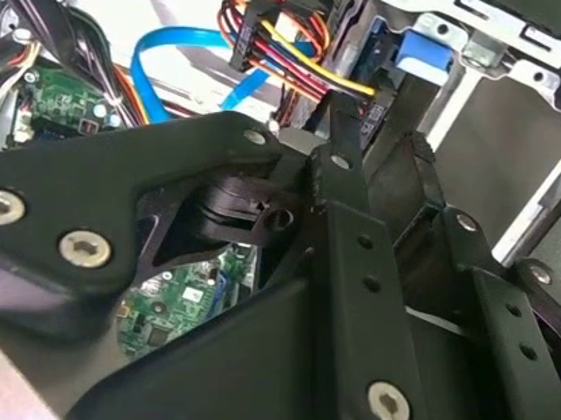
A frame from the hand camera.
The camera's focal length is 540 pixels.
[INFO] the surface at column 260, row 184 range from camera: 0.105 m
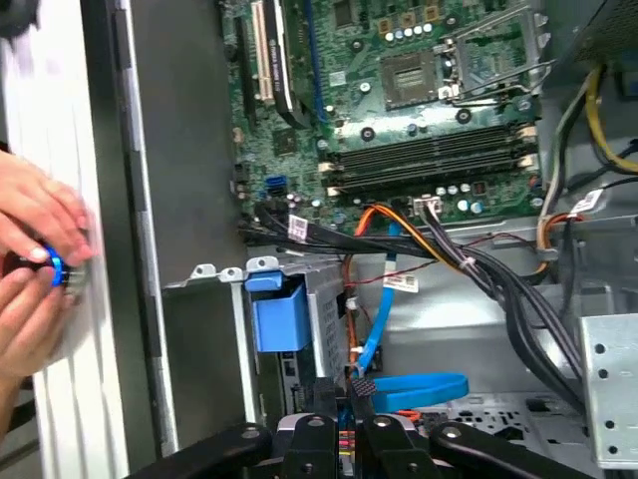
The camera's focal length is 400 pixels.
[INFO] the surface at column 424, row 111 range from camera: 0.313 m
